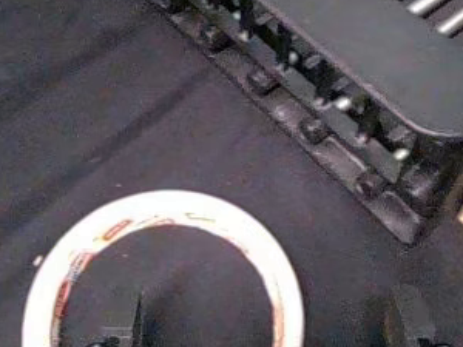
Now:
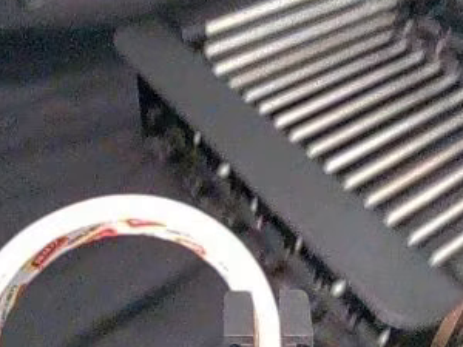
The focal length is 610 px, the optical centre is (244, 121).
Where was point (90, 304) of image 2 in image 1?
[53, 145]
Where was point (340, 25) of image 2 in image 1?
out of view
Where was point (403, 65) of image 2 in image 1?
out of view
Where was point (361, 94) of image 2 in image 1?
out of view
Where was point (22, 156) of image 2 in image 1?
out of view
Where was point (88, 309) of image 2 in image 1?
[52, 151]
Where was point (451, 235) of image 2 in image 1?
out of view
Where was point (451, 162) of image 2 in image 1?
out of view
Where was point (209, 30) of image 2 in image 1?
out of view
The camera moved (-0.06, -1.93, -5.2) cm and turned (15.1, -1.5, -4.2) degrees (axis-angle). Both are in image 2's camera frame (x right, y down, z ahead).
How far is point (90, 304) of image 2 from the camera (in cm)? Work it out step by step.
In image 1: (53, 145)
Lens distortion: small
Without the rotation = (53, 145) rotated by (-15.1, 1.5, 4.2) degrees = (55, 296)
Disparity in x = 55 − 90 = -35 px
Pixels from centre = 55 − 244 = -189 px
Depth = (focal length × move right − pixels from centre × move ahead) / disparity = (610 × (-0.06) − (-189) × (-5.2)) / (-35) = (-36.6 − 982.8) / (-35) = -1019.4 / (-35) = 29.1 cm
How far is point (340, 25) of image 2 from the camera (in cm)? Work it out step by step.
In image 1: out of view, so can't triangulate
Depth ≈ 42.4 cm
